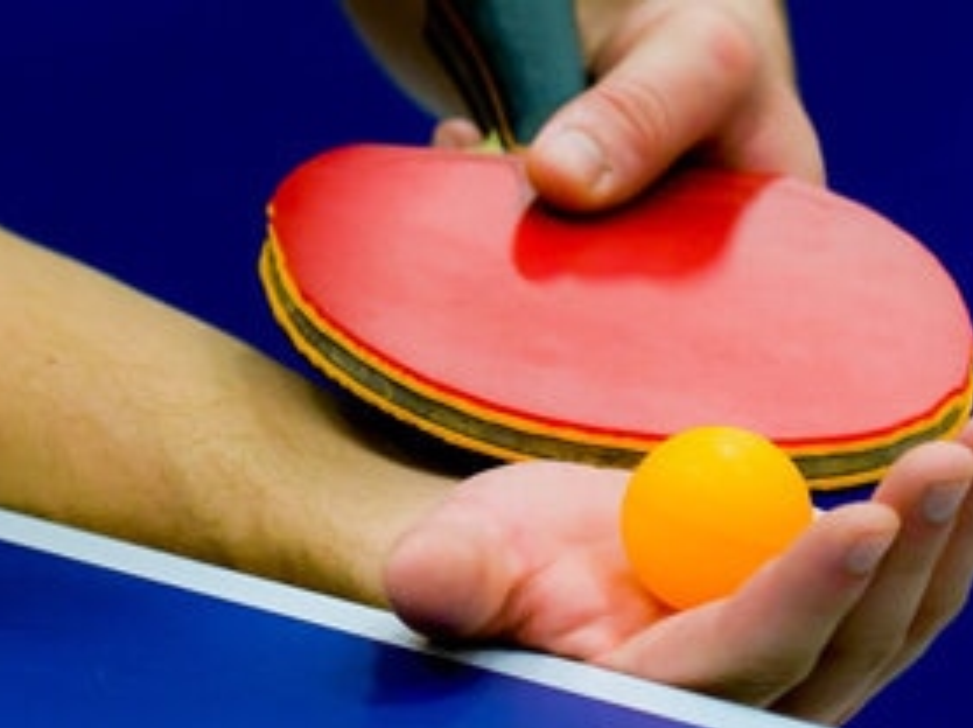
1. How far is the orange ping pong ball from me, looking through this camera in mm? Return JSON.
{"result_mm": 808}
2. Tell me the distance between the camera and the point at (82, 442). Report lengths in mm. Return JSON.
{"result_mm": 966}
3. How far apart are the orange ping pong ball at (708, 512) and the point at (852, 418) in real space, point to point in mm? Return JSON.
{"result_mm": 99}
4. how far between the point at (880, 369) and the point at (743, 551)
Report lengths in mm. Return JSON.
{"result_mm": 119}
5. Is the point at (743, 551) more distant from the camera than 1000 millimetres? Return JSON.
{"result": false}
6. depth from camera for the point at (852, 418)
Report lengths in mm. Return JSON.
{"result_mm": 895}
